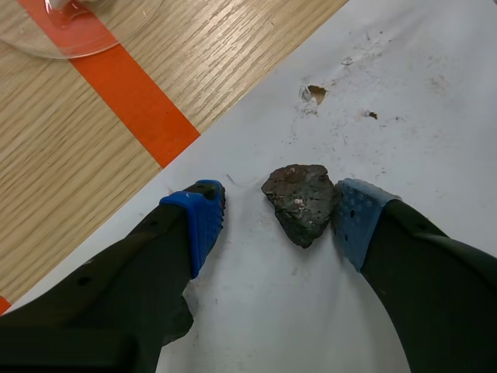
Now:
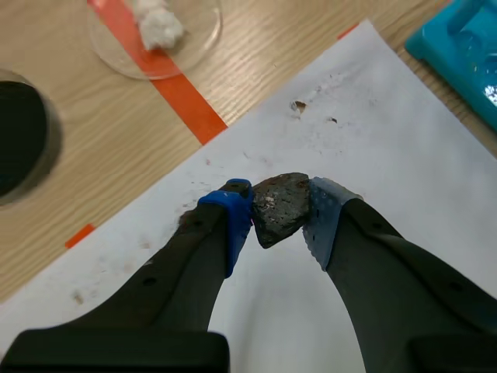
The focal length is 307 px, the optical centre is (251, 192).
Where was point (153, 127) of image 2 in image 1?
[81, 141]
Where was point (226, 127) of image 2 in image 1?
[197, 135]
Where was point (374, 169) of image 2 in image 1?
[439, 194]
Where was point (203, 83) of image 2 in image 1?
[155, 60]
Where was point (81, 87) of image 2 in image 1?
out of view
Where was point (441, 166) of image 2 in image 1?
out of view
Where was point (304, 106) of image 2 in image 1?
[323, 92]
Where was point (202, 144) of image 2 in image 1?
[161, 166]
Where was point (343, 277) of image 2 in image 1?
on the gripper
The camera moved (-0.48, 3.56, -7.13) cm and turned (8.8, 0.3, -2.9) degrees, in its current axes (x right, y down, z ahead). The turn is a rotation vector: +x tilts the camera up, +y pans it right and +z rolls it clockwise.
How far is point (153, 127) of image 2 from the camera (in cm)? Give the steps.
Match in image 1: (81, 141)
Lens distortion: small
With the camera's turn undone = (81, 141) rotated by (-8.8, -0.3, 2.9) degrees = (83, 180)
Parallax in x = 83 - 153 = -70 px
Pixels from centre = 83 - 251 = -168 px
Depth = (focal length * move right - pixels from centre * move ahead) / parallax = (307 * (-0.48) - (-168) * (-7.13)) / (-70) = (-147.36 - 1197.84) / (-70) = -1345.2 / (-70) = 19.2 cm
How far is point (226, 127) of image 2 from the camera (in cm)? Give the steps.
Match in image 1: (197, 135)
Lens distortion: small
With the camera's turn undone = (197, 135) rotated by (-8.8, -0.3, 2.9) degrees = (198, 180)
Parallax in y = 180 - 127 = 53 px
Pixels from centre = 180 - 192 = -12 px
Depth = (focal length * move down - pixels from centre * move ahead) / parallax = (307 * 3.56 - (-12) * (-7.13)) / 53 = (1092.92 - 85.56) / 53 = 1007.36 / 53 = 19.0 cm
